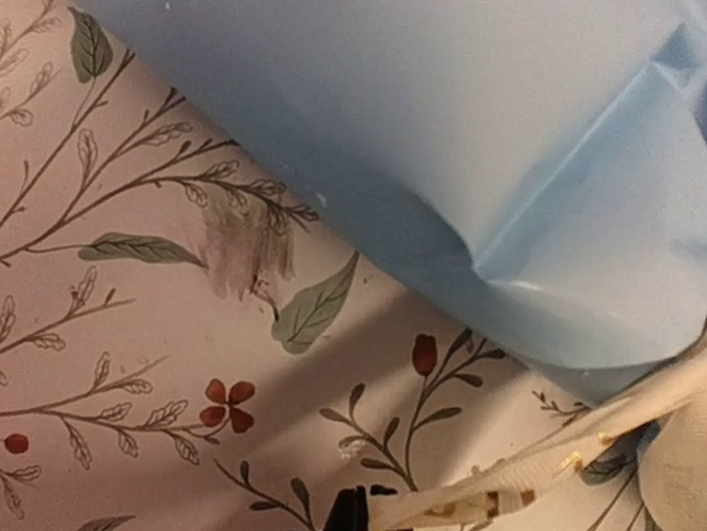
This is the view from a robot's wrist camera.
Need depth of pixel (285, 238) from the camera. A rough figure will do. 12 centimetres
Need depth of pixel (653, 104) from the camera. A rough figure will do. 9 centimetres
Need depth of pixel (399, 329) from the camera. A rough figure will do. 12 centimetres
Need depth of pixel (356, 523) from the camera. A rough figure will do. 7 centimetres
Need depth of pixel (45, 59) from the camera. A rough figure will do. 11 centimetres
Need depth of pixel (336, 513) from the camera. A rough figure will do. 8 centimetres
